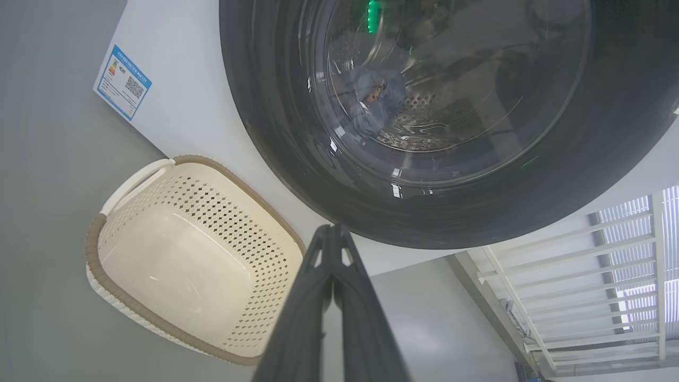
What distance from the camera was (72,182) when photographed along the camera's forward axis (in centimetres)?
35.2

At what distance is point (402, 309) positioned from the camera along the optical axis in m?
0.891

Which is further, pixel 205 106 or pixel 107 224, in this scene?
pixel 205 106

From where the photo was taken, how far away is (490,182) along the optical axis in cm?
32.5

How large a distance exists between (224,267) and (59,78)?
41.1 centimetres

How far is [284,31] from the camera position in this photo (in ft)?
0.883

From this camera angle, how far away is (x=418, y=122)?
0.384 m

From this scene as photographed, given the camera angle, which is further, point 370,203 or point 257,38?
point 370,203

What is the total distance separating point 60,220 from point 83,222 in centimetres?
2.5

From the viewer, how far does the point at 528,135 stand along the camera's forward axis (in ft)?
0.967

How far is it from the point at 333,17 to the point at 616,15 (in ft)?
0.870

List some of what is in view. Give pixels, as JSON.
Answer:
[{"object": "white railing", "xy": [583, 296]}]

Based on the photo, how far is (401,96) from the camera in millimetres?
389

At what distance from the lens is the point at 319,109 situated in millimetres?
343

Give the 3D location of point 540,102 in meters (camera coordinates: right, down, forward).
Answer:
(0.224, -0.092, 0.278)

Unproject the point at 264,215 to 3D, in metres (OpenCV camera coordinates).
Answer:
(-0.130, 0.053, 0.451)

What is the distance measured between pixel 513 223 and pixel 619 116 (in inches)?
6.21
